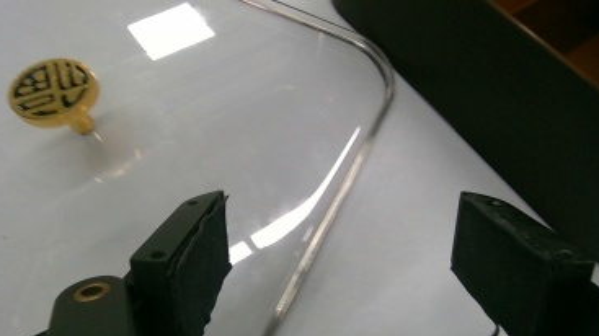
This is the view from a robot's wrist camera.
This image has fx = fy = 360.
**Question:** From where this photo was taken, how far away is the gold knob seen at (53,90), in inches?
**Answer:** 5.6 in

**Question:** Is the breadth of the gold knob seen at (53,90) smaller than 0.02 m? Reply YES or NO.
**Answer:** NO

